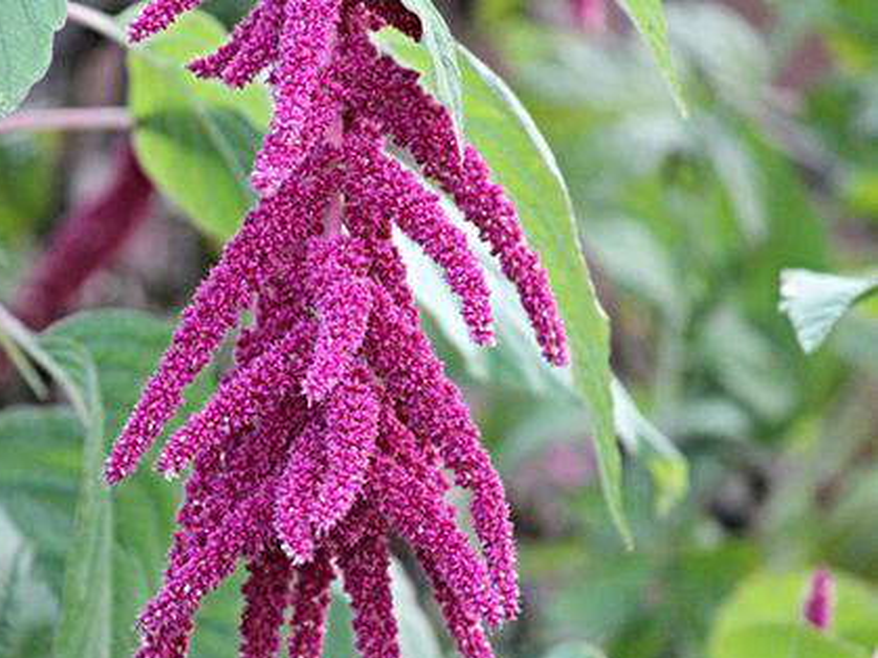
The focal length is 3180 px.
For the small leaf located at [195, 126], the width is 4.8 cm.
The depth of the small leaf located at [195, 126] is 112.1 cm.
Measured in 3D, the distance from the pink flower spike located at [221, 306] to the green leaf located at [552, 248] is 14.5 cm.
